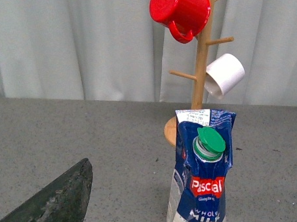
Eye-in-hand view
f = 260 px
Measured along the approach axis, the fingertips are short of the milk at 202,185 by 10.7 cm.
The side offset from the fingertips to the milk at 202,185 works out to 1.6 cm to the right.
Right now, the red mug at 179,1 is 33.0 cm from the gripper tips.
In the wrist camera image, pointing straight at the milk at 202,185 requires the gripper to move down.
